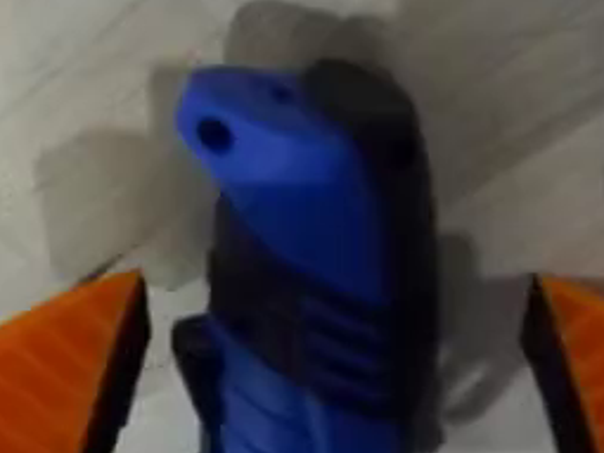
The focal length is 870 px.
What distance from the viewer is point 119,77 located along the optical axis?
176mm

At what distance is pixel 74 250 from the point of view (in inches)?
7.85

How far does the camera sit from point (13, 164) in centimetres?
19.0

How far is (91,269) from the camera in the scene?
0.201 m

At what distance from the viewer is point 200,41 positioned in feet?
0.555

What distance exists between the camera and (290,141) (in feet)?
0.529

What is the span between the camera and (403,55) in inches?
6.46

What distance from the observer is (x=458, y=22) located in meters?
0.160

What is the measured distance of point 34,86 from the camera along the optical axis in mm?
182
